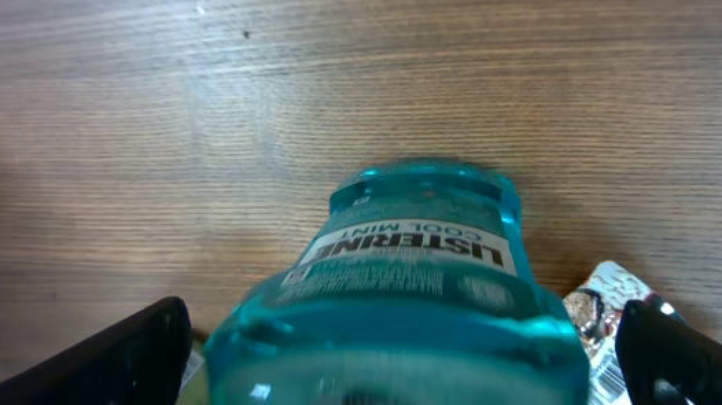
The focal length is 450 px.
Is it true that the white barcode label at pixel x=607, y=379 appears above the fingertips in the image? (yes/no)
No.

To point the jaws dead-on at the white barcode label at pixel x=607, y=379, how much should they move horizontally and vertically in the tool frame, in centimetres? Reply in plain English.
The in-plane displacement from the gripper axis to the white barcode label at pixel x=607, y=379 amounts to 8.5 centimetres to the right and 9.0 centimetres down.

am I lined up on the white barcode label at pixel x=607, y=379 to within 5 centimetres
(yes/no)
no

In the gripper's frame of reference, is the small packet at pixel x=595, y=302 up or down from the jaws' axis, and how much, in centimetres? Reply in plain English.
The up/down offset of the small packet at pixel x=595, y=302 from the tool axis, in the gripper frame, is 5.9 centimetres down.

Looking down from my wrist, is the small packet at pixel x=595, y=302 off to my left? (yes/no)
no

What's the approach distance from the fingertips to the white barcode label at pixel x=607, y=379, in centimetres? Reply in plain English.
The approach-axis offset between the TCP and the white barcode label at pixel x=607, y=379 is 5.8 centimetres.

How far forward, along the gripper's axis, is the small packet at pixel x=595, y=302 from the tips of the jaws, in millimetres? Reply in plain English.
Along the gripper's pointing direction, the small packet at pixel x=595, y=302 lies ahead of the fingertips by 70 millimetres.

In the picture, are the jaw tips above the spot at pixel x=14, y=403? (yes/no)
Yes.

